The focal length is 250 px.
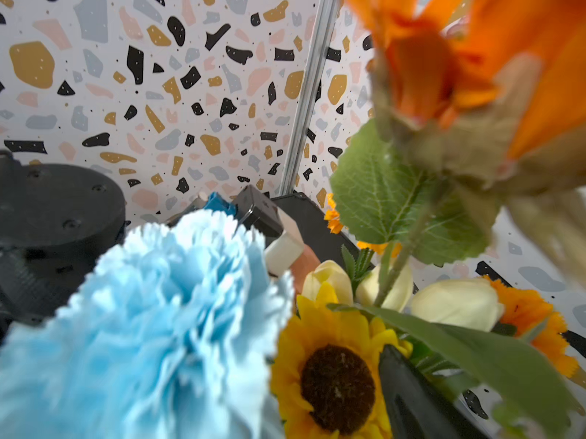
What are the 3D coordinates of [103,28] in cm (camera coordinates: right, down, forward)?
(-32.0, -30.0, 39.2)

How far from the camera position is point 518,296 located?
19.8 centimetres

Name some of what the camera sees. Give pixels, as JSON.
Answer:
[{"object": "yellow sunflower", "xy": [335, 380]}, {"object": "orange bloom", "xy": [503, 76]}]

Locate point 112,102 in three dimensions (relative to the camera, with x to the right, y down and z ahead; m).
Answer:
(-0.349, -0.212, 0.454)

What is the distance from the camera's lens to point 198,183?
2.128 feet

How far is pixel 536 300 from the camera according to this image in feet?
0.632

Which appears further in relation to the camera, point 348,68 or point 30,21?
point 348,68

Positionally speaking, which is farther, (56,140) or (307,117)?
(307,117)

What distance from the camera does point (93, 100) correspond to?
0.437m

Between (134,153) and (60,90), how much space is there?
15.2 cm

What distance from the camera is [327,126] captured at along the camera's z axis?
0.634 metres

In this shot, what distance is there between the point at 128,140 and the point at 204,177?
0.189 meters

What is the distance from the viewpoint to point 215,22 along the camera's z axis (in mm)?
470

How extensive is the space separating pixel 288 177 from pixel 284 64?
29.5cm

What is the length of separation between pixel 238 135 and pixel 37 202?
56.2 cm

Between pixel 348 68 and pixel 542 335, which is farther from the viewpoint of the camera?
pixel 348 68

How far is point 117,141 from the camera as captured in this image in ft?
1.618

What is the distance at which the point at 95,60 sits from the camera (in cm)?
40.9
